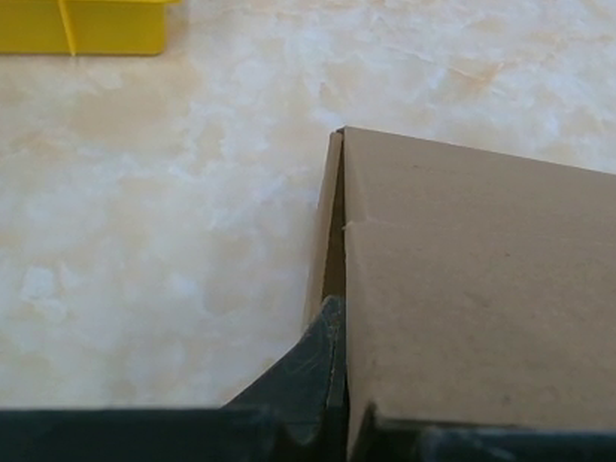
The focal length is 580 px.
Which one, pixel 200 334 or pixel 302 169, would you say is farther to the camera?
pixel 302 169

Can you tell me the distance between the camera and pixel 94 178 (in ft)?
1.005

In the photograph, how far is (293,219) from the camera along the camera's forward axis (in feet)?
1.018

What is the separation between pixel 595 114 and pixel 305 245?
236 millimetres

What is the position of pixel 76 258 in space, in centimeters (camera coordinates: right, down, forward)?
(-10.9, 1.3, 28.2)

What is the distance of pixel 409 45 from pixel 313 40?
6.7 centimetres

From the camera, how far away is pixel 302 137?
1.116ft

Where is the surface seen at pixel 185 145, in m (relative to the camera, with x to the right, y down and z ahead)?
(-0.067, -0.047, 0.325)

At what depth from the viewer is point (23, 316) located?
26.4 centimetres

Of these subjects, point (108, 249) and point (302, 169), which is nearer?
point (108, 249)

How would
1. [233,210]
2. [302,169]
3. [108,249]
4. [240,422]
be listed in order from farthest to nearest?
[302,169] > [233,210] > [108,249] > [240,422]

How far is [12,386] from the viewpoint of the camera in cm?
24.9

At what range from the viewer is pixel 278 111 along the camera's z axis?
34.8cm

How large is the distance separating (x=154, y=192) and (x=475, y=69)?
23.1cm

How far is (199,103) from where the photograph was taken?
34.2cm

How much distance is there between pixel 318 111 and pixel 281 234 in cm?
9.1

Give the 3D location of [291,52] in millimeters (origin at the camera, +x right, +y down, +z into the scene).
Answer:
(-10, -114, 375)

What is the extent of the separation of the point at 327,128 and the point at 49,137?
151 millimetres

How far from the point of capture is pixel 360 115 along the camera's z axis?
1.167 ft

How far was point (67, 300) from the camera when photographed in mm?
271

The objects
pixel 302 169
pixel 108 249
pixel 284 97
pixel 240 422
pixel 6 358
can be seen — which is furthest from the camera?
pixel 284 97
